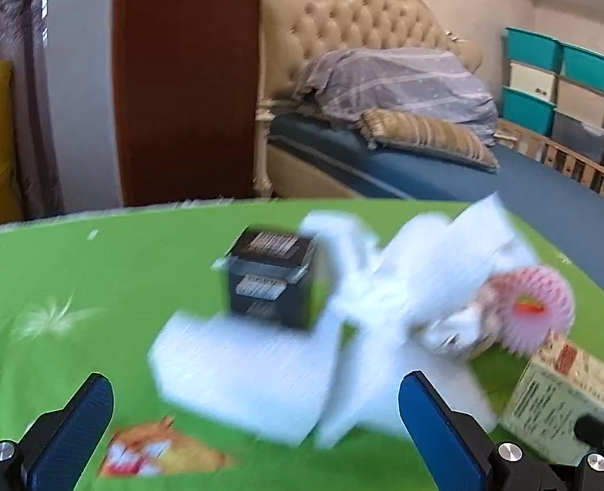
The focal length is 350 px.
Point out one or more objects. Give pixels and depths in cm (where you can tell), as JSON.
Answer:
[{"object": "black carton", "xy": [273, 286], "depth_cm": 16.4}, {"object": "pink foam fruit net", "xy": [532, 306]}, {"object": "white foam block", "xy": [247, 378], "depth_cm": 14.9}]

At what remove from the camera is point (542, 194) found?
3.964ft

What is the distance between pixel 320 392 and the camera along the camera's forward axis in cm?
14.9

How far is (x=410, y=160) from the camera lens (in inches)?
48.04

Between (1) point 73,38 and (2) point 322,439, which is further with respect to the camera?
(1) point 73,38

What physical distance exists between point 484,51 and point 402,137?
2.383 m

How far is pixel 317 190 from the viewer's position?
1.576 meters

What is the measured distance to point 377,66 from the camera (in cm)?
155.3

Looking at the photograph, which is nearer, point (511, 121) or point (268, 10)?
point (268, 10)

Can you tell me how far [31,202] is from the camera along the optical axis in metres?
1.291

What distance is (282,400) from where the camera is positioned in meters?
0.151

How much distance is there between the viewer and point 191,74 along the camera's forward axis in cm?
57.0

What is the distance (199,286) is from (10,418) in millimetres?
181

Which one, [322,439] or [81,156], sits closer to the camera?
[322,439]

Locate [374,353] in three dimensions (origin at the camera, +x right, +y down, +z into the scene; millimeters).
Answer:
(35, 50, 161)

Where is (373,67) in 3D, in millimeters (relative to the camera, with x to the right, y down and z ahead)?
(362, -862, 1545)

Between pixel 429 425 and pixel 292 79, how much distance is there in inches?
76.55

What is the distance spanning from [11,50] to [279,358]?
1.703 meters
